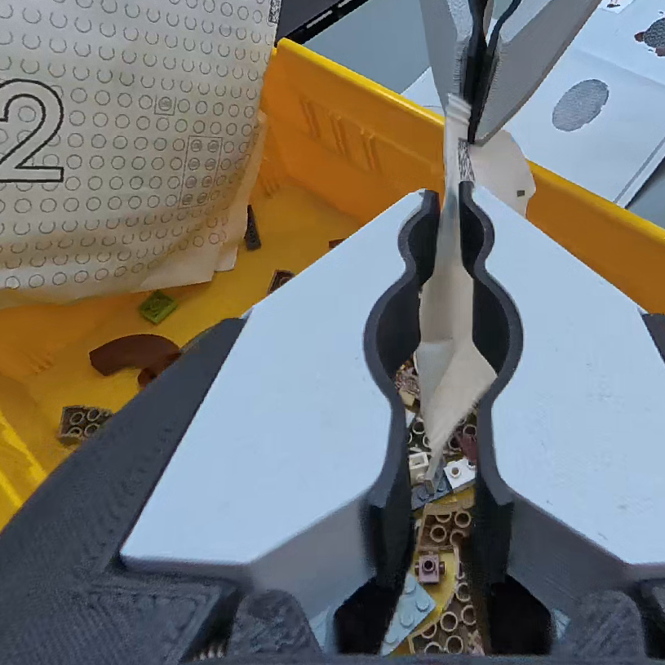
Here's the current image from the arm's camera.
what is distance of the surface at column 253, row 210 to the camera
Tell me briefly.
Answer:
Approximately 40.4 centimetres.
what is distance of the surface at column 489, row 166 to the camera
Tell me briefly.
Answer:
Approximately 16.9 centimetres.
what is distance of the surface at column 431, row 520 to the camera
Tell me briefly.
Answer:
Approximately 27.6 centimetres.
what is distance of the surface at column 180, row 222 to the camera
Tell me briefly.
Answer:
Approximately 33.2 centimetres.
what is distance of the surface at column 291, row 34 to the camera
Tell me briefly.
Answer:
Approximately 50.1 centimetres.
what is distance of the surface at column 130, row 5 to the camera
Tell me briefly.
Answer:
Approximately 26.4 centimetres.
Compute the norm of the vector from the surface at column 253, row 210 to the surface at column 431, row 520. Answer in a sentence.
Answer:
My estimate is 21.6 centimetres.
